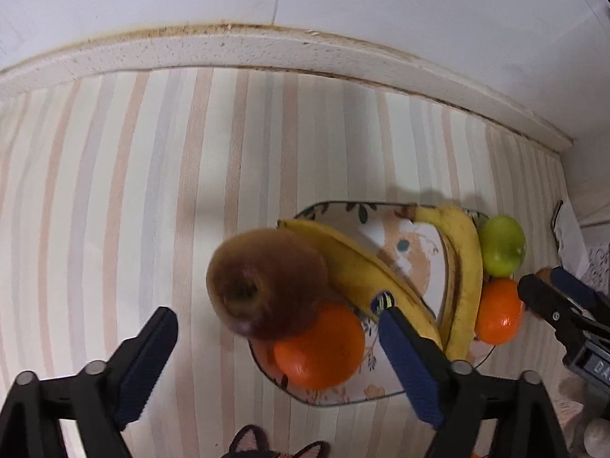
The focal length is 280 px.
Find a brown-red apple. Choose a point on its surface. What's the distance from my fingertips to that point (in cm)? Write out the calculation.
Where the fingertips would meet: at (275, 305), depth ≈ 13.1 cm
Brown-red apple: at (268, 282), depth ≈ 12.5 cm
Ahead = object depth − fingertip depth = 12.5 − 13.1 = -0.6 cm
Right of the fingertips ≈ -0.3 cm
Down from the fingertips ≈ -1.2 cm
Straight-line distance = √(ahead² + right² + down²) = √((-0.6)² + (-0.3)² + (-1.2)²) = 1.4 cm
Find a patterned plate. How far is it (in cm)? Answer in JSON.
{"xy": [384, 392], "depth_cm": 19.1}
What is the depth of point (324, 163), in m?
0.234
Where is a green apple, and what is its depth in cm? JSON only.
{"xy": [501, 245], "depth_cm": 18.5}
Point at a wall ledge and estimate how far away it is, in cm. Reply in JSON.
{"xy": [275, 44], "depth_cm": 20.7}
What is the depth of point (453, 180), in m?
0.253
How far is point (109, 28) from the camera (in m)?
0.169
